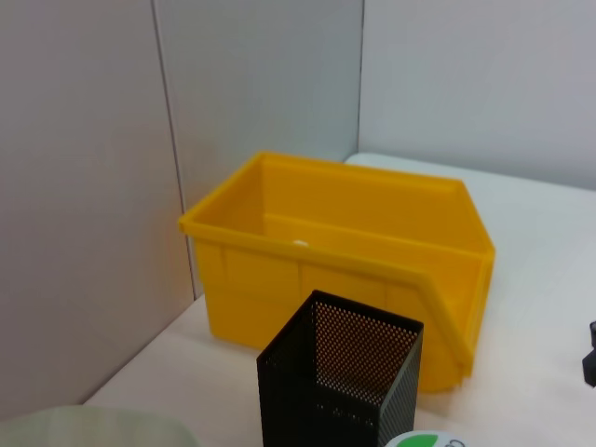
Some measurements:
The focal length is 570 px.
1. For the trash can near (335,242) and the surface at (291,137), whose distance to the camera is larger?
The surface at (291,137), it's more distant.
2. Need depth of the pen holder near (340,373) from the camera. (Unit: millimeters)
About 378 millimeters from the camera.
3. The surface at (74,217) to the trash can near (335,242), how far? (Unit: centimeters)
roughly 23.4 centimeters
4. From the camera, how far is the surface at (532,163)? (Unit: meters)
Roughly 0.756 meters.
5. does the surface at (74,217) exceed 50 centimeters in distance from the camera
No
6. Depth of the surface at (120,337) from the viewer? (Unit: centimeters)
44.7 centimeters from the camera.
